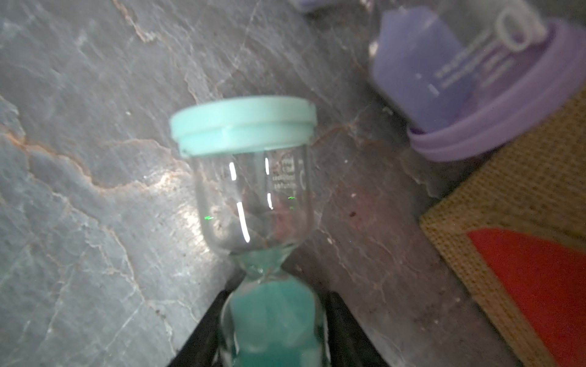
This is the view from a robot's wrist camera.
Prompt: How far does the spot at (50, 114) lie from the point of view of this shot?
Response: 8.3cm.

Prompt: How far does the spot at (154, 56) lie from the point of view of this shot?
Response: 8.2cm.

Prompt: How far does the spot at (456, 340) lie from the point of view of this shot?
Response: 10.4cm.

Prompt: How far does the spot at (154, 71) lie from the point of view of this shot?
Response: 8.3cm.

Prompt: How far does the spot at (291, 257) lie from the point of view of this shot?
Response: 9.5cm.

Prompt: How far does the spot at (345, 249) lie from the point of view of this shot?
Response: 9.5cm.

Prompt: Give me the range from the camera to the spot at (194, 224).
Response: 9.1cm.

